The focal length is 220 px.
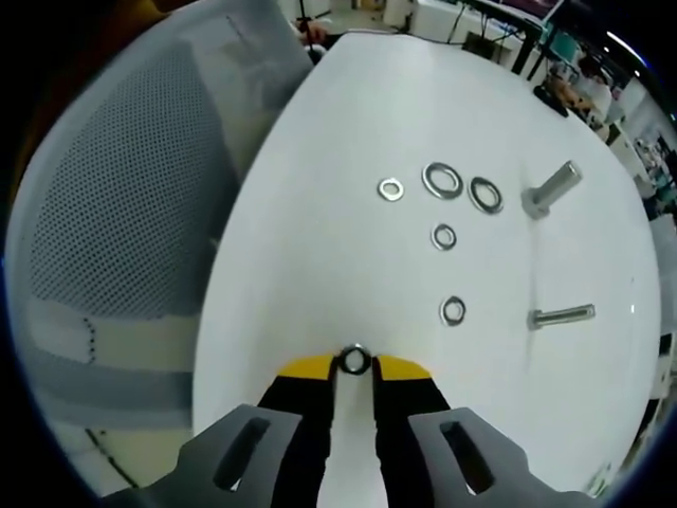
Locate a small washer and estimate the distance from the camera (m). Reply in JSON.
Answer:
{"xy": [354, 361], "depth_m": 0.121}

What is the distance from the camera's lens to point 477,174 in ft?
0.529

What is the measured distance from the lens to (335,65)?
22.3 centimetres

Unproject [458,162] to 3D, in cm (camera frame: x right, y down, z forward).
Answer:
(9.8, -8.3, 16.4)

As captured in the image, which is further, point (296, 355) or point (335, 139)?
point (335, 139)

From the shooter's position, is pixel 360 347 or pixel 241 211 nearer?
pixel 360 347

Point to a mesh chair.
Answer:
(128, 212)

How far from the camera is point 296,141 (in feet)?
0.567

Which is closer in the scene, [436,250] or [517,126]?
[436,250]

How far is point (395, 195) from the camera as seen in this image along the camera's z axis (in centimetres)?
15.4

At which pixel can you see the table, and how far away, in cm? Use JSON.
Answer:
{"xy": [318, 127], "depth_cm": 17.7}

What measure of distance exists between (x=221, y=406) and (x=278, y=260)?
0.366 feet

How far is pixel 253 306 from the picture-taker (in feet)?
0.434

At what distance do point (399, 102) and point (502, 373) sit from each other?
0.861 ft

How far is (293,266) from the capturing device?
0.458ft

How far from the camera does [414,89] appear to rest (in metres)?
0.201

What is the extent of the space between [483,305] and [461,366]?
44 millimetres

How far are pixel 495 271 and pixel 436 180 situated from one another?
8.2cm

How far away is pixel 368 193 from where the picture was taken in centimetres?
15.4

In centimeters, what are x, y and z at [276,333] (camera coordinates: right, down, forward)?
(-4.2, 4.6, 12.7)
